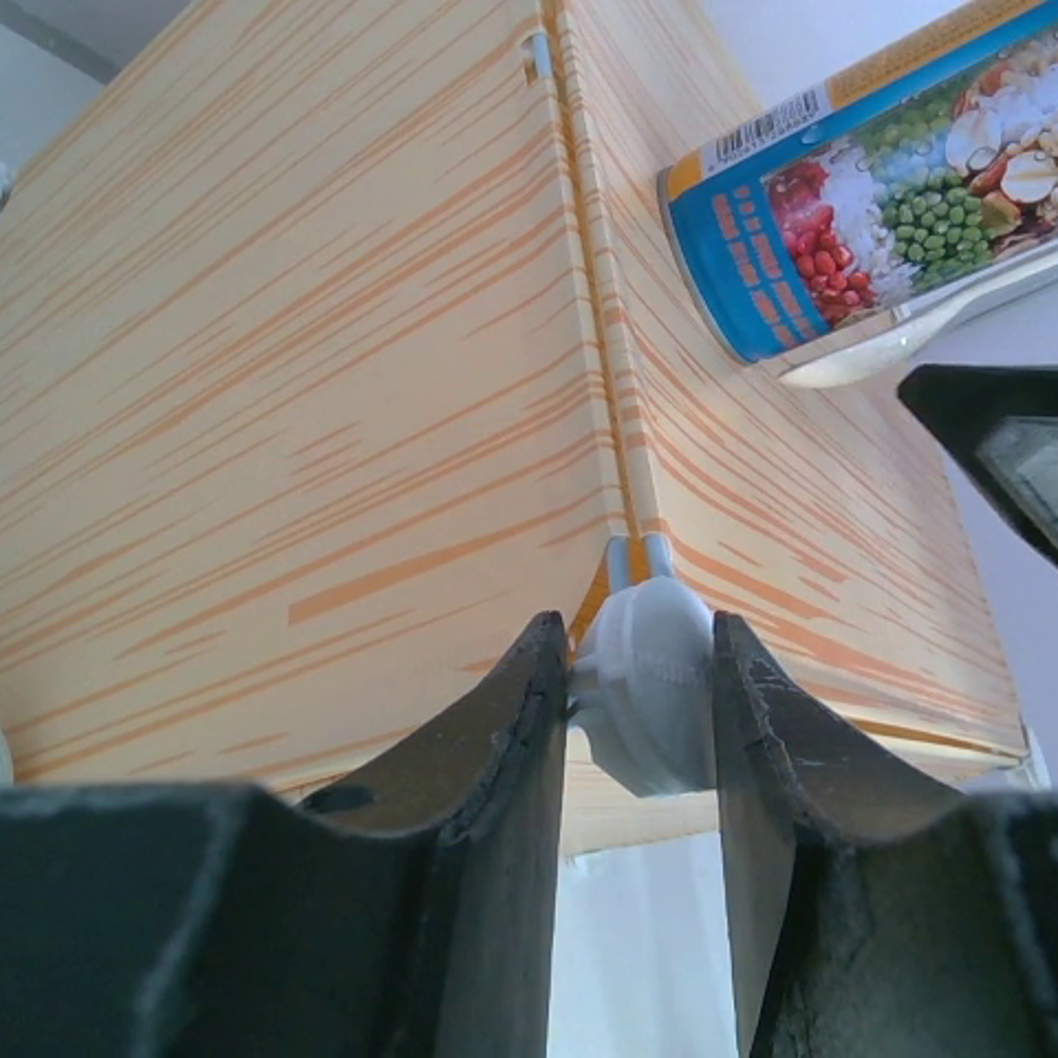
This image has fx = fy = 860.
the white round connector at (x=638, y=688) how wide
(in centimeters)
Around 1.7 cm, I'd say.
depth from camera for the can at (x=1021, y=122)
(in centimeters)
Estimated at 20.2 cm.
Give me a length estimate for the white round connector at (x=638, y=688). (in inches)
Probably 1.2 in.
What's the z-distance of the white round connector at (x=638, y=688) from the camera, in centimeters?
12.5 cm or so.
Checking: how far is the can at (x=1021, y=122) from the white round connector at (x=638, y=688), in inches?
approx 6.6 in
